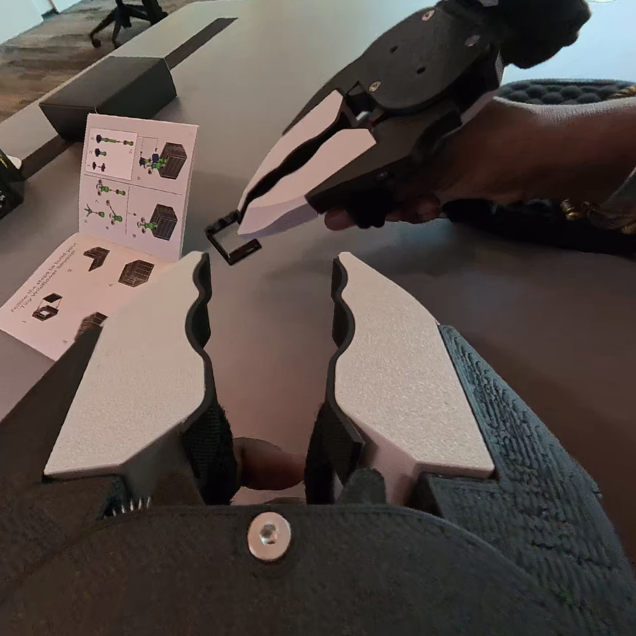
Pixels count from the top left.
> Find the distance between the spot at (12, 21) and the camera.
Around 312.9 cm.
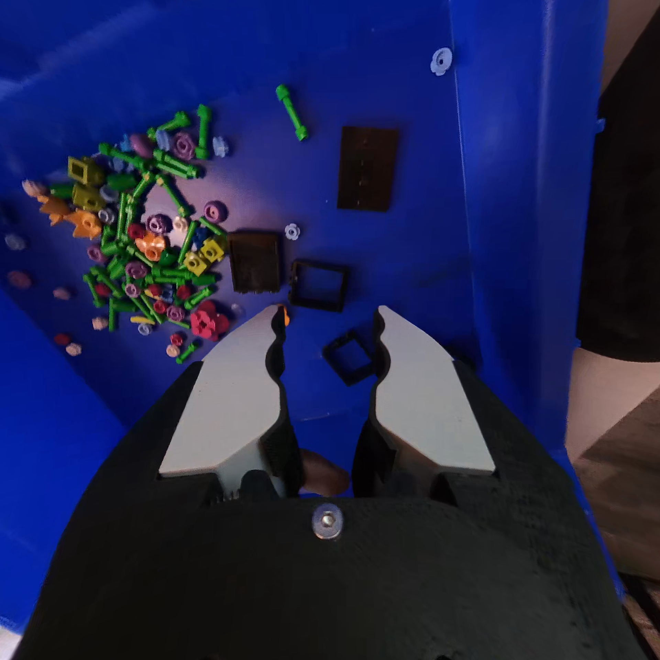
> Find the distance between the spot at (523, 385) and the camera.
Around 12.8 cm.
